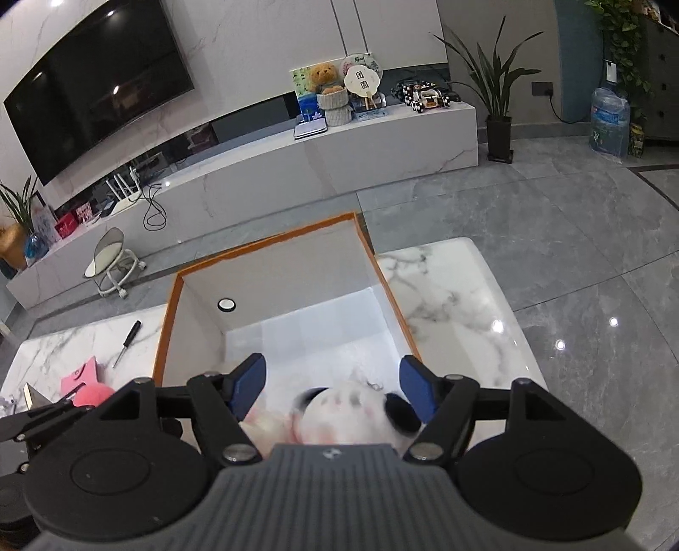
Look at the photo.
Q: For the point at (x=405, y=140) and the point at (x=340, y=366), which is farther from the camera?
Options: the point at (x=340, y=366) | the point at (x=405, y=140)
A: the point at (x=405, y=140)
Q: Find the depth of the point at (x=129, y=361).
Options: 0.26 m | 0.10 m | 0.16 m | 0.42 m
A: 0.42 m
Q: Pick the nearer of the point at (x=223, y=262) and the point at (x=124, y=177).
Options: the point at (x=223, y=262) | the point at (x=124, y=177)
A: the point at (x=223, y=262)
